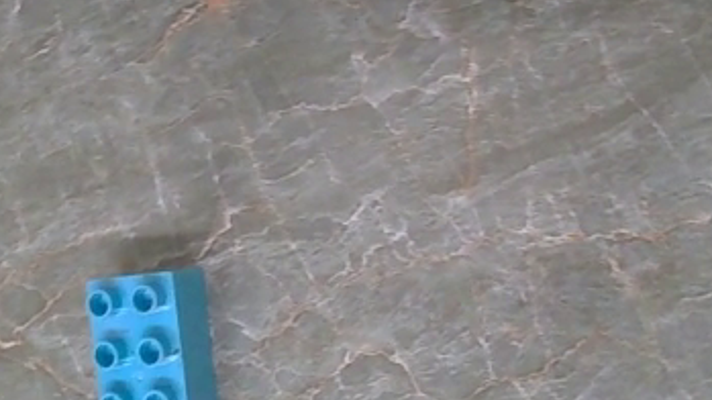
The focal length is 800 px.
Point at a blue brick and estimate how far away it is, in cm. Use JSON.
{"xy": [151, 372], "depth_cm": 24.7}
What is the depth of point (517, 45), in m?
0.227
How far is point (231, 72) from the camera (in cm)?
25.5
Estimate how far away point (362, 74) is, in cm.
24.2
